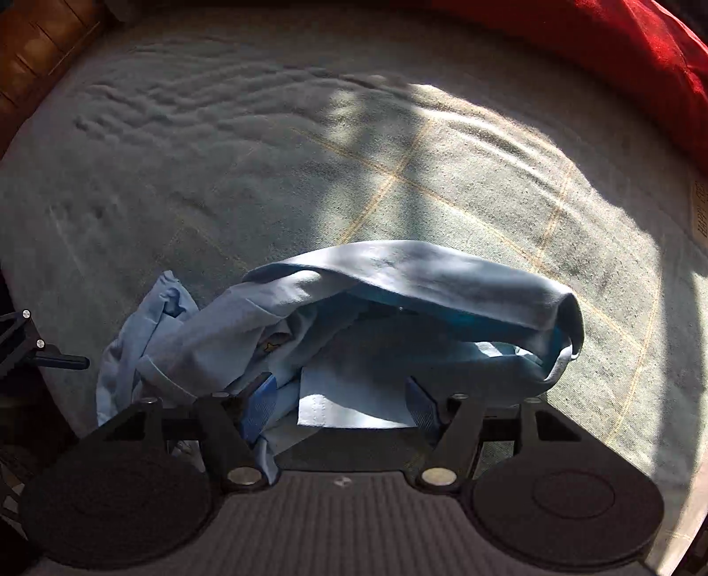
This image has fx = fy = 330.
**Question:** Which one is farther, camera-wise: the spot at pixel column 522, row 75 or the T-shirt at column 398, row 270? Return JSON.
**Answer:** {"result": "spot at pixel column 522, row 75"}

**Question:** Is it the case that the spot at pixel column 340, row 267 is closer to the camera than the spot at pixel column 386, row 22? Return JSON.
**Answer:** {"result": true}

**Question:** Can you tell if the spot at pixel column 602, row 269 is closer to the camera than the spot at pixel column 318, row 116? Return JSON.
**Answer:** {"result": true}

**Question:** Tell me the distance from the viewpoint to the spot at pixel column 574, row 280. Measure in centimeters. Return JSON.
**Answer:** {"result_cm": 24.6}

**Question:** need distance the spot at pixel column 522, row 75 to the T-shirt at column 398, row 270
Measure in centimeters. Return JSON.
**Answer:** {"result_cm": 37.4}

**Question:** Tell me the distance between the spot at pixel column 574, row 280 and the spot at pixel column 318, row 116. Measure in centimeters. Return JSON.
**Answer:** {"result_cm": 31.3}

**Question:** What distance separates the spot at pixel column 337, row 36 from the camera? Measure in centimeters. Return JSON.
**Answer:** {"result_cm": 36.8}

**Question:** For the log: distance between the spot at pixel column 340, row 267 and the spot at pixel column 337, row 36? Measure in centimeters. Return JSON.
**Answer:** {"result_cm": 42.4}

